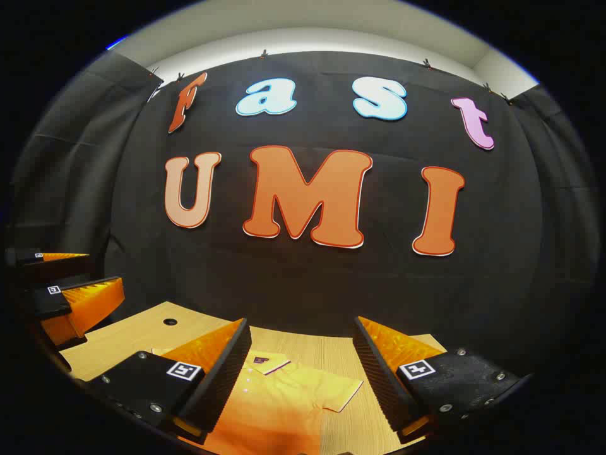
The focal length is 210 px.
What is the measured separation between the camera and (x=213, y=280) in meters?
0.630

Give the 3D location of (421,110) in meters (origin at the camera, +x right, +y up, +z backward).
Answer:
(0.388, 0.435, -0.465)

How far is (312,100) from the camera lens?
526 mm

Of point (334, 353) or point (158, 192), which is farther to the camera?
point (158, 192)

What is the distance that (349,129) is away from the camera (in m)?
0.513

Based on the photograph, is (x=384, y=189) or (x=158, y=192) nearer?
(x=384, y=189)

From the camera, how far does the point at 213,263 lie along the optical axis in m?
0.622

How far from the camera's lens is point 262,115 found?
552 mm

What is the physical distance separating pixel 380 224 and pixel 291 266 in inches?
11.24

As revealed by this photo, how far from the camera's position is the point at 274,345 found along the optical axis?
50.8 centimetres

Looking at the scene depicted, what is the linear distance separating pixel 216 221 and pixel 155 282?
40.8cm

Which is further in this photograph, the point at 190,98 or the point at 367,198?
the point at 190,98

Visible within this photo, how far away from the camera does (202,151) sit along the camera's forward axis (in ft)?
1.940

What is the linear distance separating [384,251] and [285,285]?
31.1 centimetres

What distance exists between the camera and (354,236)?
535 mm

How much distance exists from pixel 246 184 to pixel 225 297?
0.437 metres

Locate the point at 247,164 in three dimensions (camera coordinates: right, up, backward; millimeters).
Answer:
(-167, 215, -567)

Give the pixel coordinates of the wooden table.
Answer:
(140, 335)
